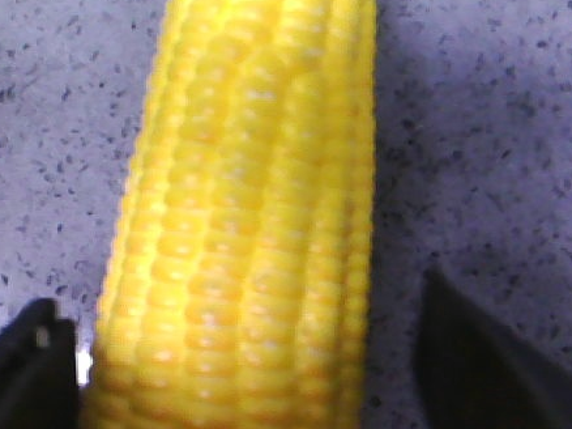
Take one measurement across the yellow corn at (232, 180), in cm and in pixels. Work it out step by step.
Real span ≈ 4.3 cm
Edges: (130, 172), (372, 191)
Apparent span = √((372 - 130)² + (191 - 172)²) = 243 px
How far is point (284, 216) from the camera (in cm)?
10.0
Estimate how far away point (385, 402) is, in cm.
13.9
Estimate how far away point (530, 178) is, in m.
0.146
